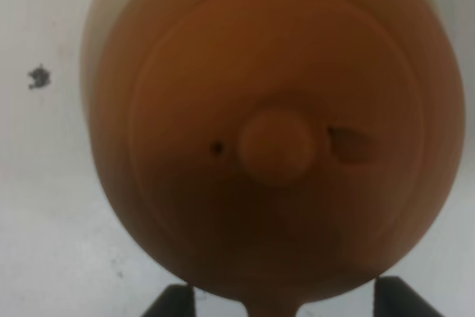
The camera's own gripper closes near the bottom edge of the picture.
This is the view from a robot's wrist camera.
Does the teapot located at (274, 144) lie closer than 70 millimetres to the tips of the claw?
Yes
